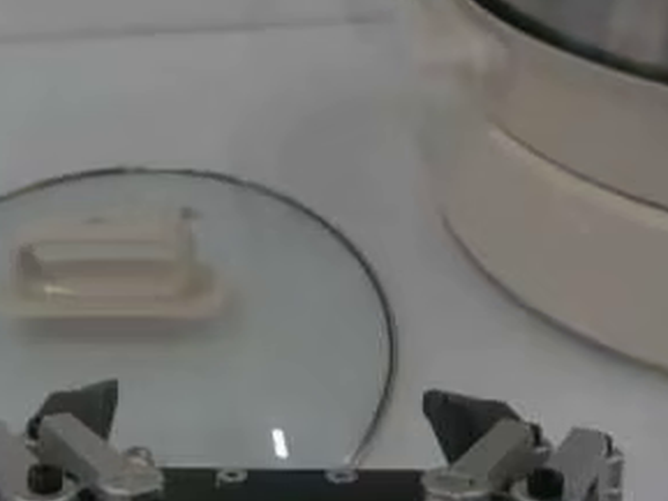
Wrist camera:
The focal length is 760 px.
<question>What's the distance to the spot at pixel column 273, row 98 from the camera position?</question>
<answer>From the lens, the spot at pixel column 273, row 98 is about 57.2 centimeters away.</answer>
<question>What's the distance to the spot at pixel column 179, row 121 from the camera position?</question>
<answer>From the lens, the spot at pixel column 179, row 121 is about 53.9 centimeters away.</answer>
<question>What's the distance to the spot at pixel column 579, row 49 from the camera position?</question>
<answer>From the lens, the spot at pixel column 579, row 49 is about 31.3 centimeters away.</answer>
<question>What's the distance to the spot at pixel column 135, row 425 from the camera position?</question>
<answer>From the lens, the spot at pixel column 135, row 425 is about 33.5 centimeters away.</answer>
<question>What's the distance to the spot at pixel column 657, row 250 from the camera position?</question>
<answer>From the lens, the spot at pixel column 657, row 250 is about 33.9 centimeters away.</answer>
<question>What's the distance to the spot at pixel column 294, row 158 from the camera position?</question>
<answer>From the lens, the spot at pixel column 294, row 158 is about 51.3 centimeters away.</answer>
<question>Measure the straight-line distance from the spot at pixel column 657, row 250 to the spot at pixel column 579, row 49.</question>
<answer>Measured point to point, the spot at pixel column 657, row 250 and the spot at pixel column 579, row 49 are 9.2 centimeters apart.</answer>
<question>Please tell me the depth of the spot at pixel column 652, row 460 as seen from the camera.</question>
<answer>The range from the camera to the spot at pixel column 652, row 460 is 35.0 centimeters.</answer>
